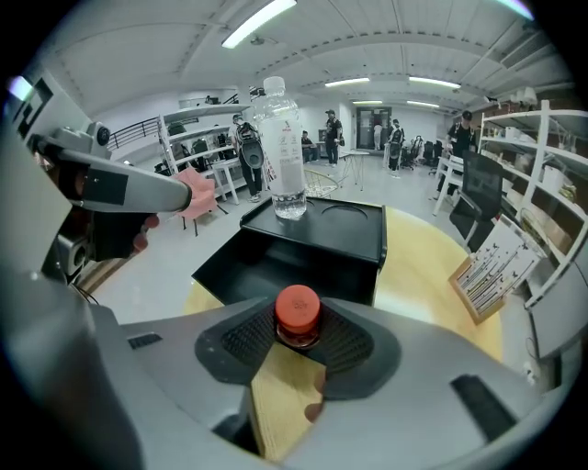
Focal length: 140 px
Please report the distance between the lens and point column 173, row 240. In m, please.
1.713 m
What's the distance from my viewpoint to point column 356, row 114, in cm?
446.6 cm
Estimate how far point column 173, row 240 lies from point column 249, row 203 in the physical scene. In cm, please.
142.1 cm
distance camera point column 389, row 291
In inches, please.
7.6 in
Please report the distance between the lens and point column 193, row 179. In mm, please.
1876 mm
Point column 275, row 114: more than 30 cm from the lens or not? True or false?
false
